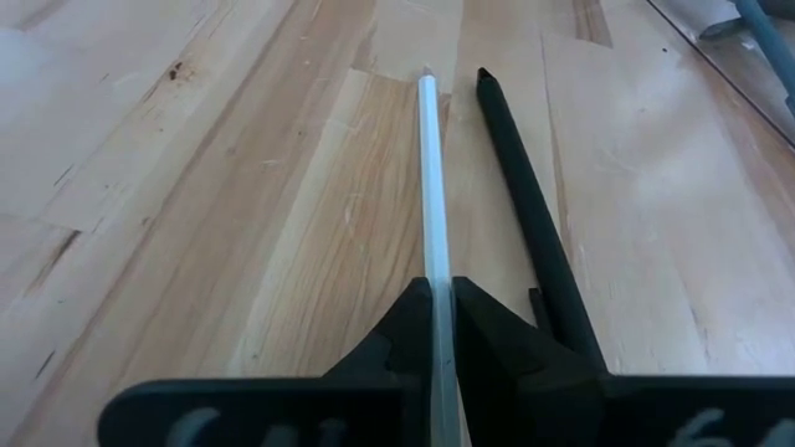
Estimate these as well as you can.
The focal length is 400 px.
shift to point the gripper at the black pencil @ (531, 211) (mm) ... 21 to the right / 26 up
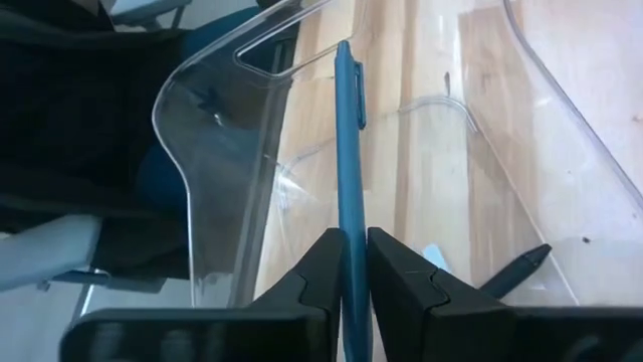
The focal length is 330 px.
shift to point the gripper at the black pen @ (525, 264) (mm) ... 97 to the right / 45 down
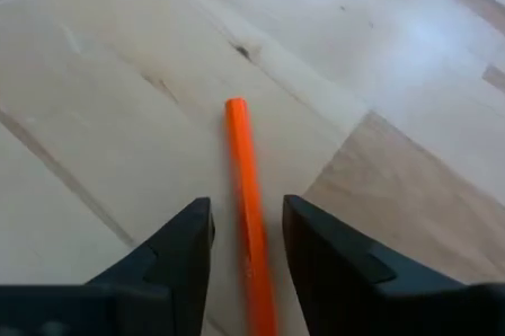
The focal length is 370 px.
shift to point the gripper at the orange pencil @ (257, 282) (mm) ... 3 to the right / 15 down
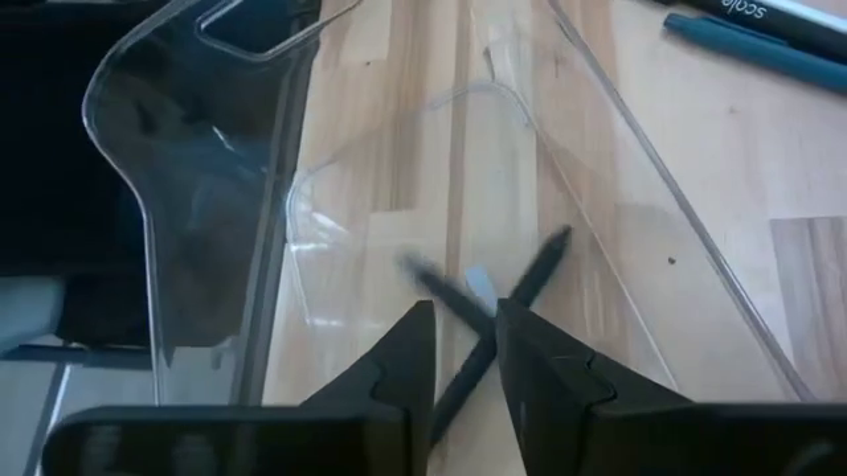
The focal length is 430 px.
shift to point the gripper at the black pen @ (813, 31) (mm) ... 149 to the right / 74 up
